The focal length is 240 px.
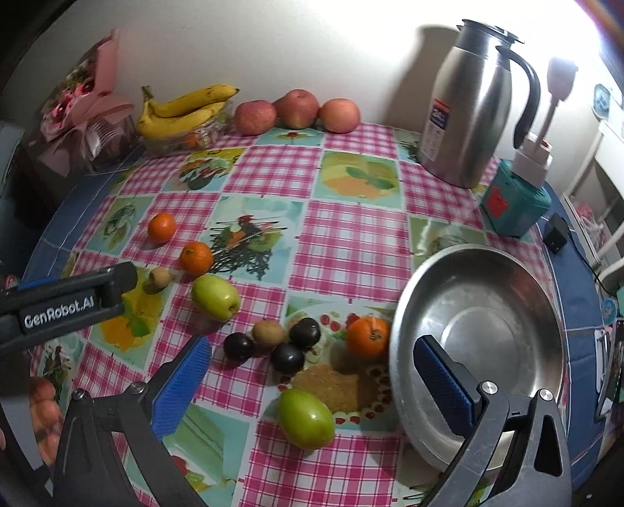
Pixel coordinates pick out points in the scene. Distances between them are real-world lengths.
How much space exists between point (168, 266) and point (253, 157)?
8.39 inches

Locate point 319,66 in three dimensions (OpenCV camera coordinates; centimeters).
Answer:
(1.6, -37.5, 32.8)

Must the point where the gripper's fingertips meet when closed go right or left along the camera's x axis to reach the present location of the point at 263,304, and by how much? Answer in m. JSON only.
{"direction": "left", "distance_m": 0.047}

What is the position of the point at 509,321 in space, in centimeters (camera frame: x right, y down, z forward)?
(23.0, 6.2, 20.0)

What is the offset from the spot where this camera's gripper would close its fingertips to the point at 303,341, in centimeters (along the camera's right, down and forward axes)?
(-0.7, 2.3, 6.1)

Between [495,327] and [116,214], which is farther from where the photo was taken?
[116,214]

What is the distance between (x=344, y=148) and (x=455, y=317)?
298mm

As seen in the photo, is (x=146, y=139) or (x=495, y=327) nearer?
(x=495, y=327)

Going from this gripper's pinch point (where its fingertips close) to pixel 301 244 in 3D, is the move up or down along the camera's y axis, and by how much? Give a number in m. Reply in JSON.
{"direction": "up", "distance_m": 0.063}

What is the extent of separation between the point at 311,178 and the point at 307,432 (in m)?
0.293

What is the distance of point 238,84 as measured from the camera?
0.366 metres

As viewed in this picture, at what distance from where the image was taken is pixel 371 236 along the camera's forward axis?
26.2 cm

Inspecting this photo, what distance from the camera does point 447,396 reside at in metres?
0.069

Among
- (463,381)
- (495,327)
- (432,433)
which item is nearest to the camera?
(463,381)

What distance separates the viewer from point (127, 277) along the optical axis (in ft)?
0.406

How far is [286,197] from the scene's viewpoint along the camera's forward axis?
0.971 feet

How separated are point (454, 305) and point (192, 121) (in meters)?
0.488

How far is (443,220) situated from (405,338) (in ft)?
0.570

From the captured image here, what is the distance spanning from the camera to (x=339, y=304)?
0.223m

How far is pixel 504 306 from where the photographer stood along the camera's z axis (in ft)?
0.689

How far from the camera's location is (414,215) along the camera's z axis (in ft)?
0.912

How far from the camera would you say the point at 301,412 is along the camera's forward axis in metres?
0.147

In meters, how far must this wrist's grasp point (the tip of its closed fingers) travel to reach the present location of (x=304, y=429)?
0.076

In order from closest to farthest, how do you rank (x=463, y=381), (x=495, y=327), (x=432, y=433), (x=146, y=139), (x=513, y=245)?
1. (x=463, y=381)
2. (x=432, y=433)
3. (x=495, y=327)
4. (x=513, y=245)
5. (x=146, y=139)

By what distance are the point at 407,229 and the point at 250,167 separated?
0.783ft

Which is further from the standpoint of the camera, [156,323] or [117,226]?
[117,226]

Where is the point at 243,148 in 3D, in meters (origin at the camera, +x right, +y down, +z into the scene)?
(-0.115, -0.205, 0.362)
